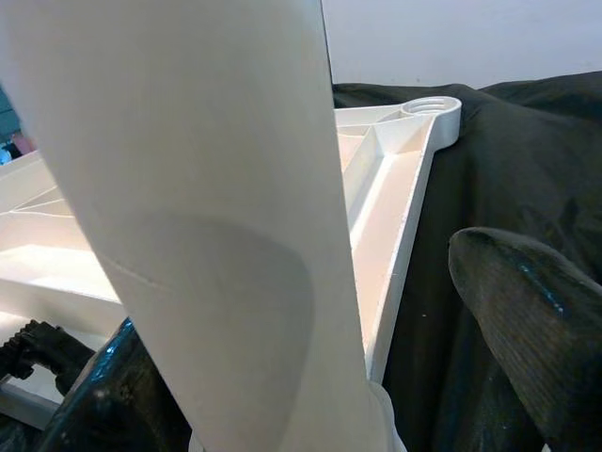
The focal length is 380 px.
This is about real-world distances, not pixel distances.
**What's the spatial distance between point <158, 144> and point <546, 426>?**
73 millimeters

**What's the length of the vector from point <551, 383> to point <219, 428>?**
53 millimeters

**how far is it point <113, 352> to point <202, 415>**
18 millimeters

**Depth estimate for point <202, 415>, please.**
61 millimeters

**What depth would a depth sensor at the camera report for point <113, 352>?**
63 millimeters

